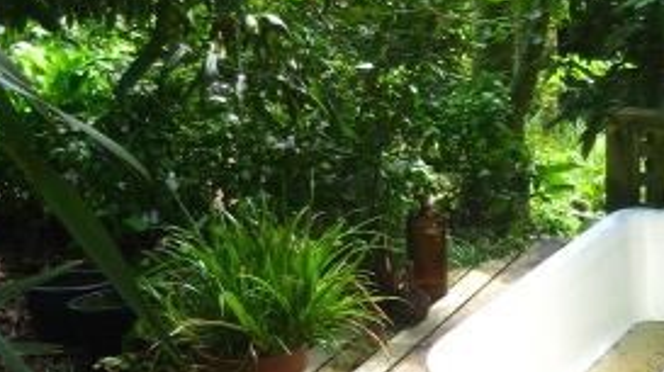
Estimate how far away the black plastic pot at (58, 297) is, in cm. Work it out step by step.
Edge pixels: (88, 268), (44, 342)
Physical span ≈ 28.1 cm
Span in the image = √((88 - 44)² + (342 - 268)²) = 86 px
Focal length ≈ 1630 px
Distance from the camera = focal length · physical span / span in the image = 1630 · 28.1 / 86 = 532.6 cm
